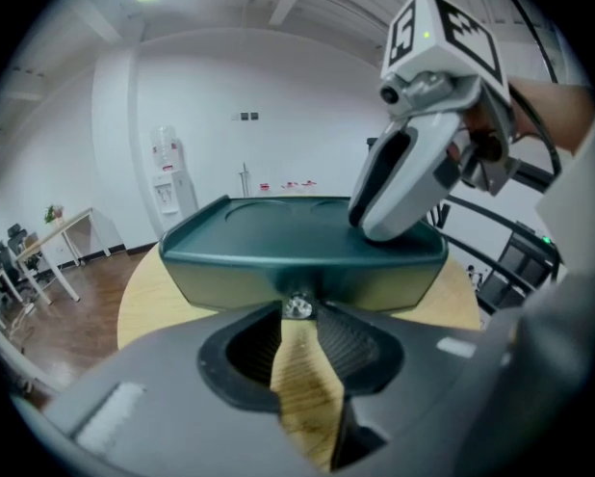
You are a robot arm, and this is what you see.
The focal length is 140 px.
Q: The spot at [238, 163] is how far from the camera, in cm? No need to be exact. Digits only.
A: 146
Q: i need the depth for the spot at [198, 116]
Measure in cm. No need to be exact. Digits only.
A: 104
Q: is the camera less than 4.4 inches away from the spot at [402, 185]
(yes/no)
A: Yes.
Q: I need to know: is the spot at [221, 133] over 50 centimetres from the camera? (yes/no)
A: Yes.
